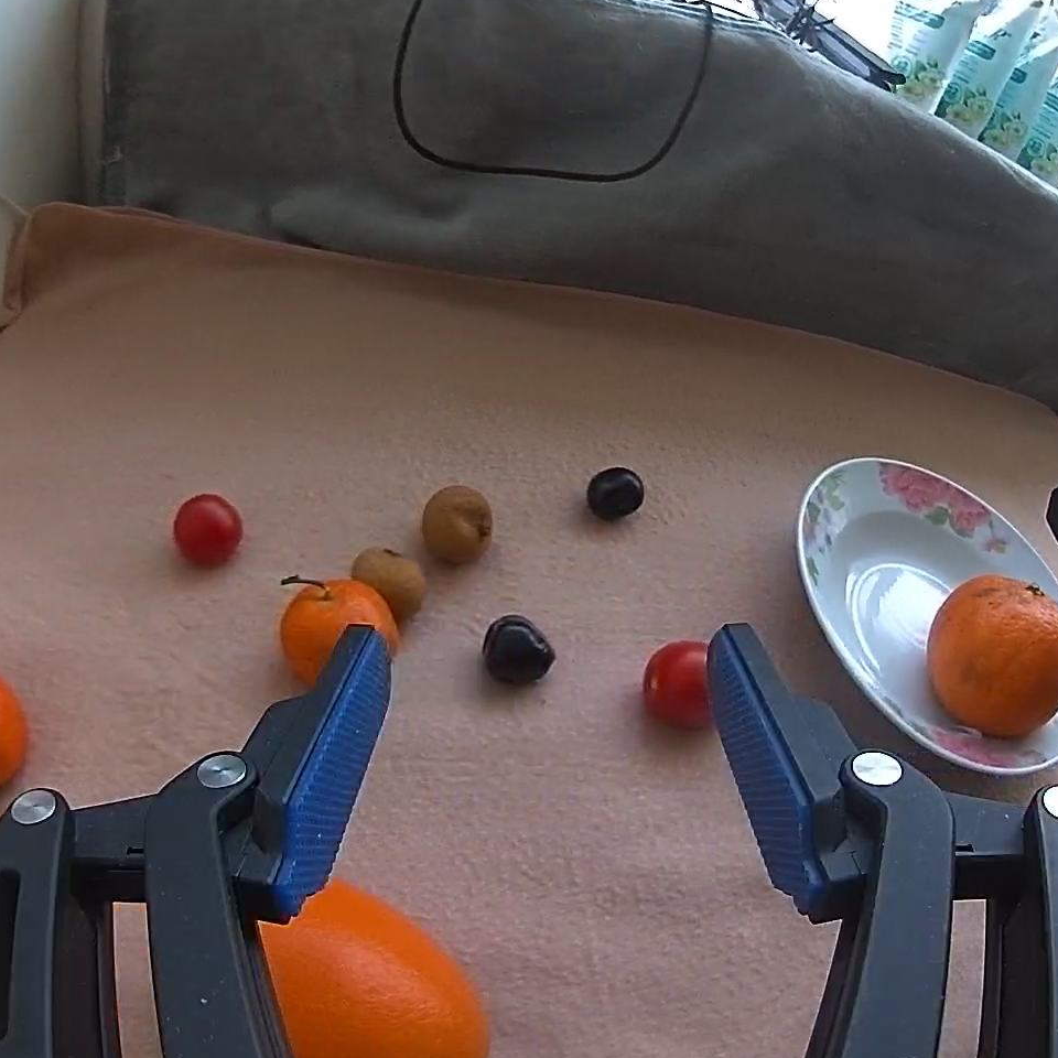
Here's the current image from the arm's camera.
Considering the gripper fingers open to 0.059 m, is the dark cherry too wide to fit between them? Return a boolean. false
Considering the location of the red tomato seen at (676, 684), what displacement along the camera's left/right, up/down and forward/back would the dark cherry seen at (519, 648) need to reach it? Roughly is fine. right 0.05 m / down 0.01 m / back 0.00 m
